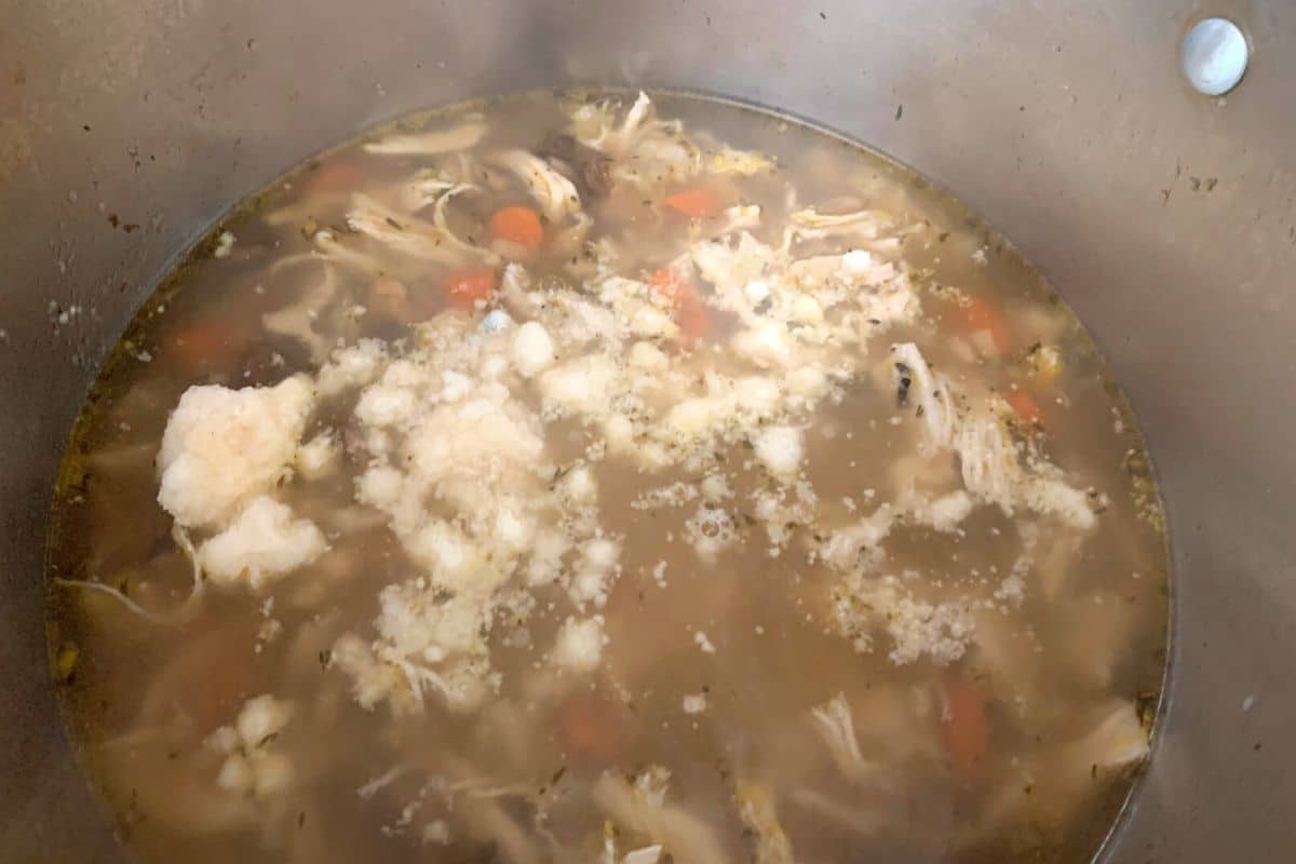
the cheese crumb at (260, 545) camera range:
12.3 inches
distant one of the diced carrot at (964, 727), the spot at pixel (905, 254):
the spot at pixel (905, 254)
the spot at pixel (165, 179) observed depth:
14.4 inches
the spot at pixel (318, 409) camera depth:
13.3 inches
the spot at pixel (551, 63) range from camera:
16.1 inches
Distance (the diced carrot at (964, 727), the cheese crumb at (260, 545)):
6.1 inches
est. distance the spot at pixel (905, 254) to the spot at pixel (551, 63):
4.5 inches
